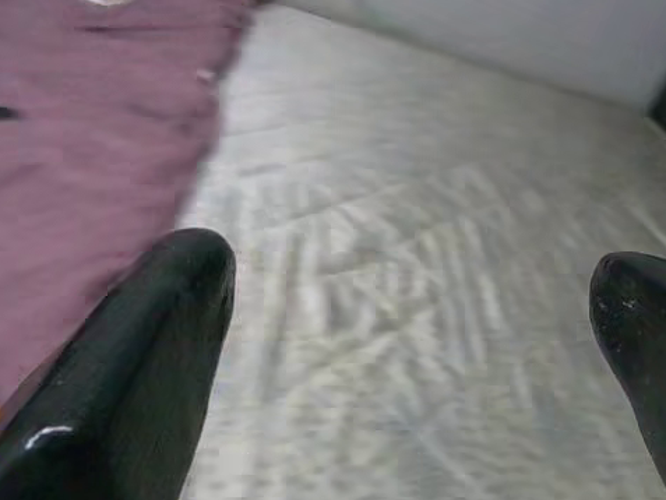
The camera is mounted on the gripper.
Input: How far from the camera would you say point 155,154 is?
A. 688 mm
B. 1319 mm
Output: A
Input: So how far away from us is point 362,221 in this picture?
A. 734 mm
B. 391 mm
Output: A
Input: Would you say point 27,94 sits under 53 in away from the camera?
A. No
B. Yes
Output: B
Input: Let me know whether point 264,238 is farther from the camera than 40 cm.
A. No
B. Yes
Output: B
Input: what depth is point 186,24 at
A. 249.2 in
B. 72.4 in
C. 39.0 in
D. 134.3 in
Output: C
